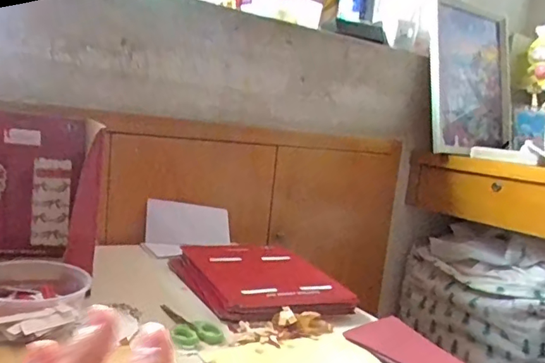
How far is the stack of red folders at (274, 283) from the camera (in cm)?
82.3
